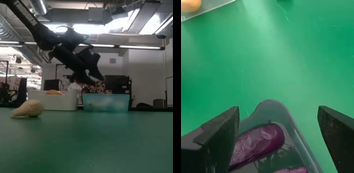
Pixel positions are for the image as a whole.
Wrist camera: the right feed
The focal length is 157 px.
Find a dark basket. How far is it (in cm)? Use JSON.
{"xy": [271, 104], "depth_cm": 19.0}
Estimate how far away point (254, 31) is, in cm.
35.8
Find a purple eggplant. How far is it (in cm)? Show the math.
Pixel: (256, 141)
Edge pixels: (247, 131), (259, 158)
Span in pixels = √((259 − 247)² + (158 − 131)²) = 30 px
Actual span ≈ 4.2 cm
Depth = focal length × actual span ÷ span in pixels = 157 × 4.2 ÷ 30 = 22.0 cm
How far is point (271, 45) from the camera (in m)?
0.331
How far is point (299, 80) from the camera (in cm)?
28.5
